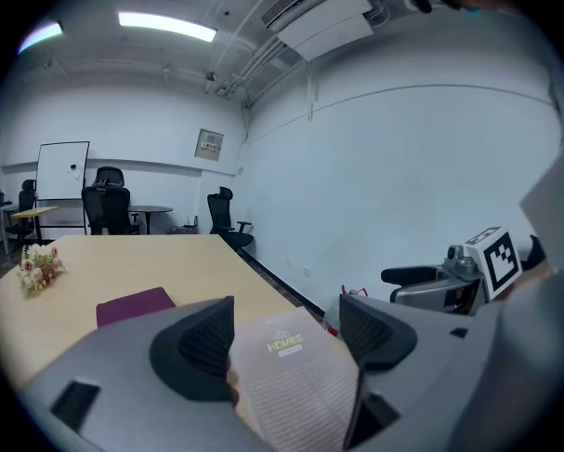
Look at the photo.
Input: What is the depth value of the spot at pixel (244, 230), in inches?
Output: About 97.7 inches
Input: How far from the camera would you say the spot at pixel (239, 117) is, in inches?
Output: About 95.8 inches
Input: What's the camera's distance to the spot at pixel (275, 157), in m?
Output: About 1.817 metres
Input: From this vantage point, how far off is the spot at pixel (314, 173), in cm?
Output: About 132.3 centimetres
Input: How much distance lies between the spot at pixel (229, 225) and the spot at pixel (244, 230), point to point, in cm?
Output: About 38.3 centimetres
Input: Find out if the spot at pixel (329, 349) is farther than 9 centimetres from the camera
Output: Yes
